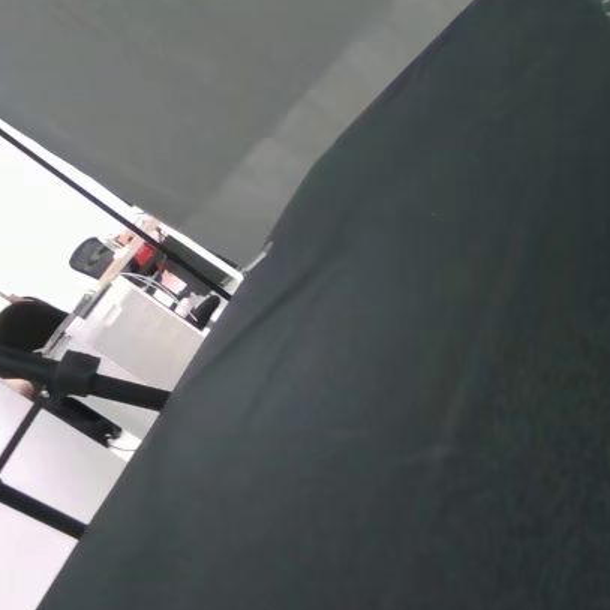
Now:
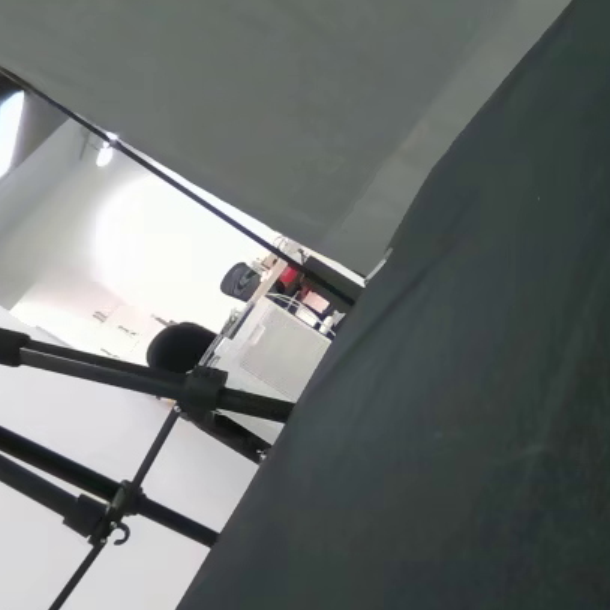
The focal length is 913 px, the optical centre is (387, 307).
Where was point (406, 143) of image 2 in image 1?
[278, 131]
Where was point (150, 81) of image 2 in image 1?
[9, 46]
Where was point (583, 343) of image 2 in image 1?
[481, 358]
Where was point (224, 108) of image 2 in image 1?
[88, 80]
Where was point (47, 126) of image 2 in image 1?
out of view
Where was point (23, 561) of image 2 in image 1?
out of view
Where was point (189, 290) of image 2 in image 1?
[34, 263]
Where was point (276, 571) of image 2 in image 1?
[165, 558]
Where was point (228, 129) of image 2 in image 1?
[92, 102]
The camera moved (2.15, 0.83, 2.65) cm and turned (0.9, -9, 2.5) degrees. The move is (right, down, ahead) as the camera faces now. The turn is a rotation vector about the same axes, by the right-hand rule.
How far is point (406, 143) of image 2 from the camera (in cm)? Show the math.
Same point in image 1: (278, 131)
Lens distortion: small
Corrected for the turn = (278, 131) rotated by (-0.9, 9, -2.5) degrees = (415, 149)
Parallax in x = 415 - 406 = 9 px, too small to triangulate
Depth by eye ≈ 216.6 cm
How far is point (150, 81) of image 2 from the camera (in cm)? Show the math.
Same point in image 1: (9, 46)
Lens distortion: small
Corrected for the turn = (9, 46) rotated by (-0.9, 9, -2.5) degrees = (159, 87)
Parallax in x = 159 - 150 = 9 px, too small to triangulate
Depth by eye ≈ 219.8 cm
